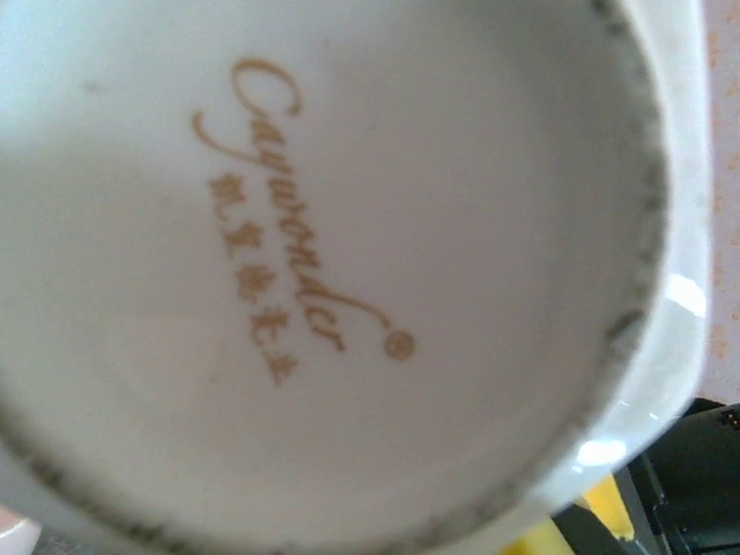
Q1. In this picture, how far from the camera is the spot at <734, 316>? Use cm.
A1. 56.8 cm

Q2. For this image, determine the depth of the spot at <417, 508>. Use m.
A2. 0.058 m

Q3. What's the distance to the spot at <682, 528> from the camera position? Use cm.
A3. 20.7 cm

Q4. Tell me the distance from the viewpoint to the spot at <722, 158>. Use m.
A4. 0.575 m

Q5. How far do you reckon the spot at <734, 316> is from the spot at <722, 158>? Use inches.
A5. 7.9 in

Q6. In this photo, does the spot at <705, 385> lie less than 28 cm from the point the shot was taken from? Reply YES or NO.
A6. NO

